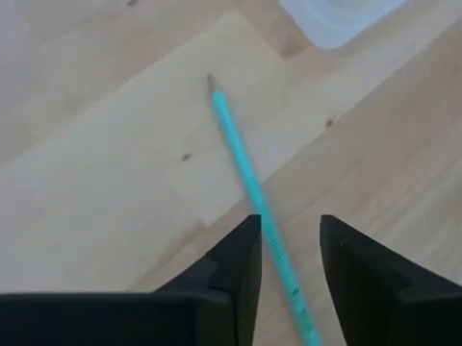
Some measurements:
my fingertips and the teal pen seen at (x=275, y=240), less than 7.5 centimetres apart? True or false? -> True
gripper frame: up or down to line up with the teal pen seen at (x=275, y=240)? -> Down
